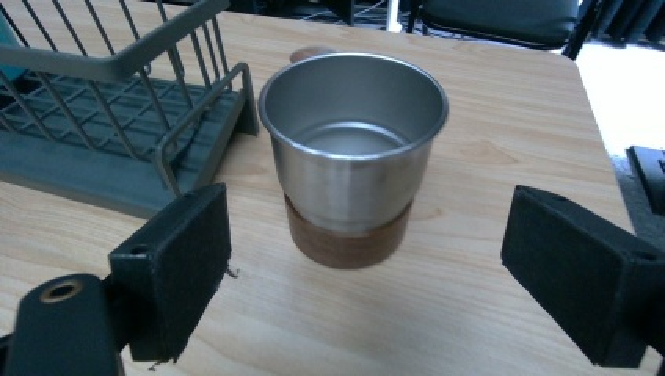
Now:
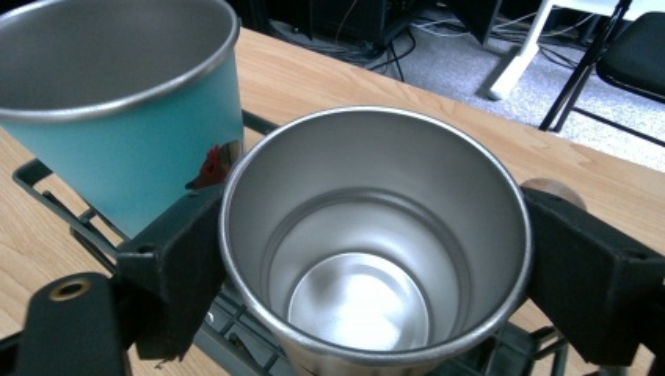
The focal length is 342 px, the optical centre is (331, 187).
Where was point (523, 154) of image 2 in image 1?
[301, 36]
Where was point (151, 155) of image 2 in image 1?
out of view
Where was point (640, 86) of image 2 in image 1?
[453, 26]
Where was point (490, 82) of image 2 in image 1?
hidden
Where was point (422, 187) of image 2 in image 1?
out of view
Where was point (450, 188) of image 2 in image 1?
out of view
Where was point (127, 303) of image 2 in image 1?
on the gripper
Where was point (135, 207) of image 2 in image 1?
out of view
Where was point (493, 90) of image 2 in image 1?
hidden
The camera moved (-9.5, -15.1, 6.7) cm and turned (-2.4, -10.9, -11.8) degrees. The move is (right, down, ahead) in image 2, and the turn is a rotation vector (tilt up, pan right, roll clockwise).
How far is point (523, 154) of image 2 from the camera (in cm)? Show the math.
Match in image 1: (301, 36)
Lens distortion: small
Without the rotation = (301, 36) rotated by (2.4, 10.9, 11.8) degrees = (400, 21)
Parallax in y = 21 - 154 = -133 px
Pixels from centre = 21 - 187 = -166 px
Depth = (focal length · move down - pixels from centre · move ahead) / parallax = (342 · (-15.1) - (-166) · 6.7) / (-133) = (-5164.2 - (-1112.2)) / (-133) = -4052 / (-133) = 30.5 cm
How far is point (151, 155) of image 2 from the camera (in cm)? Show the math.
Match in image 1: out of view, so can't triangulate
Depth by eye ≈ 10.5 cm
